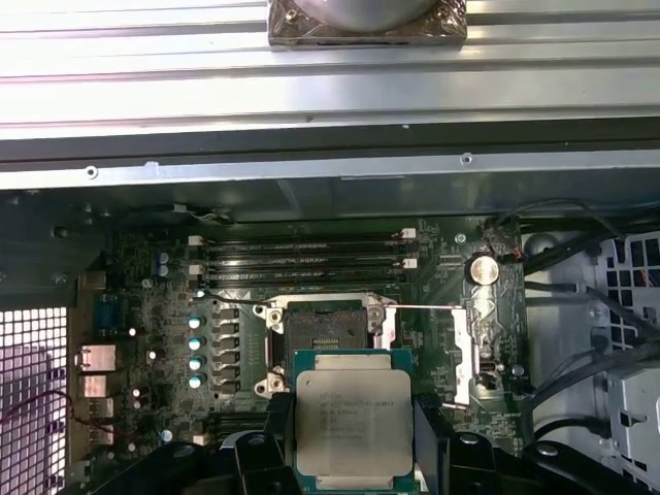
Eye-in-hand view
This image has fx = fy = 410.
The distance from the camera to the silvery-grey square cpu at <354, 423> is 6 inches.
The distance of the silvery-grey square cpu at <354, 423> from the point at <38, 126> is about 14 inches.
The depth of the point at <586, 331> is 12 inches.
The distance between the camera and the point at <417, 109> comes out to 13 inches.
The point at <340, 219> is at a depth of 12 inches.
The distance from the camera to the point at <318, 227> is 12 inches.
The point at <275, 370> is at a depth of 11 inches.
